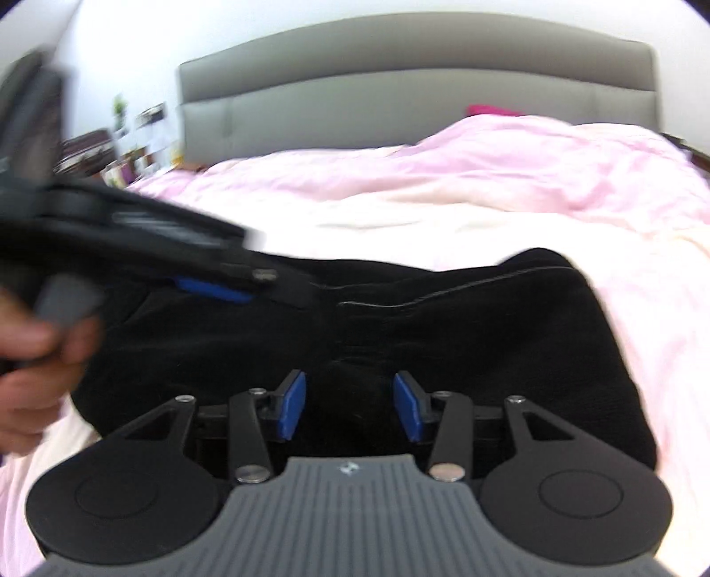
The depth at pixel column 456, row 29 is 0.717 m.
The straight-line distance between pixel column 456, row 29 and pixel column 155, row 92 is 1.467 m.
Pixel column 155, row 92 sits 1.248 m from the camera.
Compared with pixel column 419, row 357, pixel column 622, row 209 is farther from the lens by 0.204 m.
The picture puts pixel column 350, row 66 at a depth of 0.858 m.
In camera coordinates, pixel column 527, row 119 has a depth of 0.541 m.
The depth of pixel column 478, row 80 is 0.754 m.
